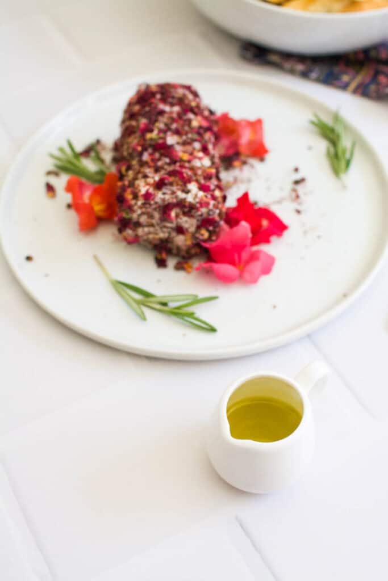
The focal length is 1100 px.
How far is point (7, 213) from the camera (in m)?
0.639
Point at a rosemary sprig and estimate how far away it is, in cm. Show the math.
Location: (161, 302)
Opposite edges: (93, 257), (216, 330)
Size in pixels = sqrt((216 - 93)**2 + (330 - 257)**2) = 143 px
True size ~ 7.6 cm
Depth = focal length * true size / size in pixels = 1100 * 7.6 / 143 = 58.5 cm
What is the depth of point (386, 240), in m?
0.615
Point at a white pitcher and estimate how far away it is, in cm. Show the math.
Location: (265, 455)
Opposite edges: (234, 485), (316, 361)
Size in pixels = sqrt((316 - 234)**2 + (485 - 361)**2) = 149 px
True size ~ 6.8 cm
Depth = focal length * true size / size in pixels = 1100 * 6.8 / 149 = 50.2 cm
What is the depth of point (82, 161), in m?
0.669
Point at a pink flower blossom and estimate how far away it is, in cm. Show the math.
Location: (237, 256)
Opposite edges: (202, 243), (271, 269)
Size in pixels = sqrt((271 - 202)**2 + (269 - 243)**2) = 74 px
True size ~ 4.0 cm
Depth = focal length * true size / size in pixels = 1100 * 4.0 / 74 = 59.5 cm
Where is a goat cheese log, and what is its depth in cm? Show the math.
Location: (169, 172)
Opposite edges: (165, 83), (165, 262)
Size in pixels = 262 - 83 = 179 px
True size ~ 9.8 cm
Depth = focal length * true size / size in pixels = 1100 * 9.8 / 179 = 60.2 cm
